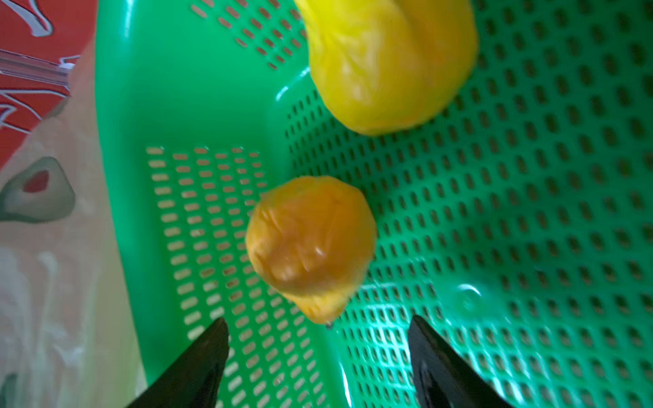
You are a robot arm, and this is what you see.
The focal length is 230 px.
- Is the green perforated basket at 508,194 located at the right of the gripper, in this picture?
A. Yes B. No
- A. Yes
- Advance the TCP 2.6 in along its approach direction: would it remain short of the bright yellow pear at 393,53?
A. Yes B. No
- B. No
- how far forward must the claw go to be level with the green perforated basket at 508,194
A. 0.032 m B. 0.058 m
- A. 0.032 m
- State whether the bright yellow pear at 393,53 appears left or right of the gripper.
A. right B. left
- A. right
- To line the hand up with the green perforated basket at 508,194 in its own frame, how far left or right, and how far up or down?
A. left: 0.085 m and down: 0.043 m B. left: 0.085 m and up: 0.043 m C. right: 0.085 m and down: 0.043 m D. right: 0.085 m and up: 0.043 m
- D. right: 0.085 m and up: 0.043 m
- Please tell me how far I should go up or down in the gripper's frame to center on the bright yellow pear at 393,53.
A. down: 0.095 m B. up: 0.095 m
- B. up: 0.095 m
